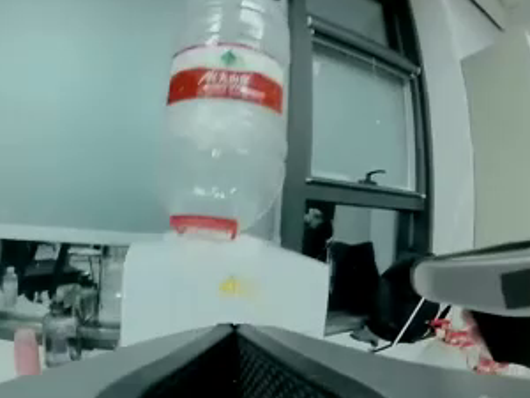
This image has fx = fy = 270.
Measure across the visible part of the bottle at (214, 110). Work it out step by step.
Actual span ~ 19.7 cm
Opposite edges: (164, 109), (286, 113)
Apparent span = sqrt((286 - 164)**2 + (113 - 109)**2) = 122 px
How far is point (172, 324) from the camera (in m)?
0.303
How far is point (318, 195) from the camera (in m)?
1.083
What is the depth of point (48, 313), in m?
0.676
